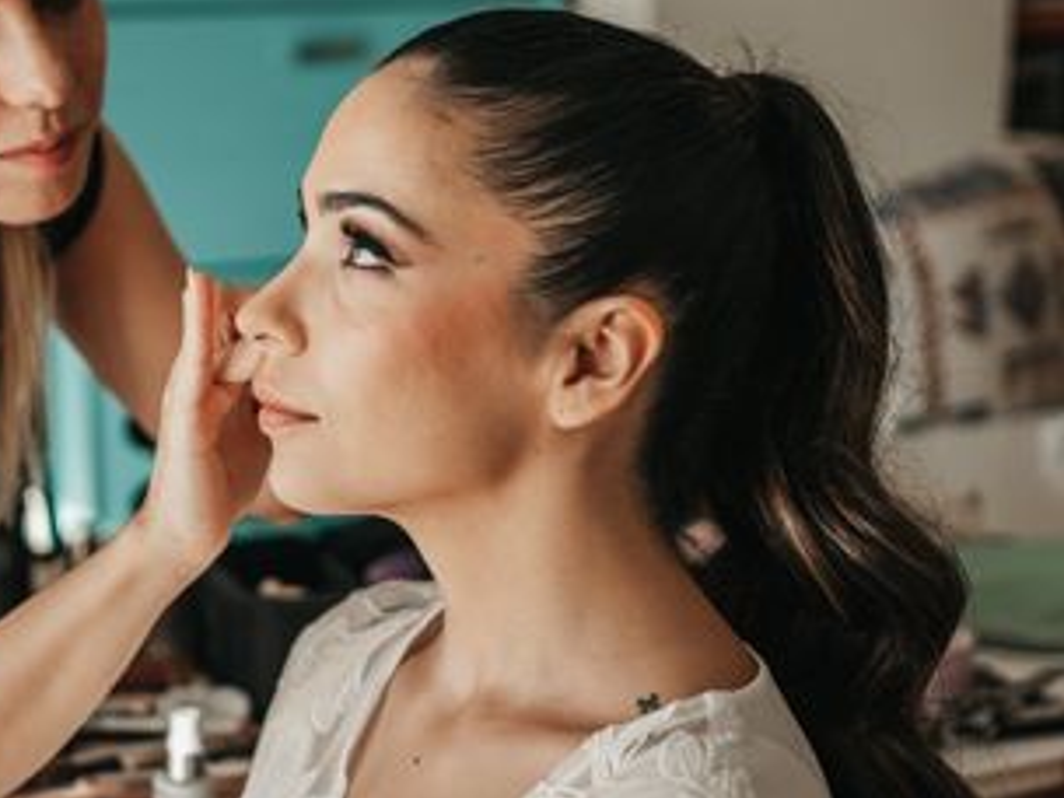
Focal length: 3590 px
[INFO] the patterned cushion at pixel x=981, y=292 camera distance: 3.90 m.
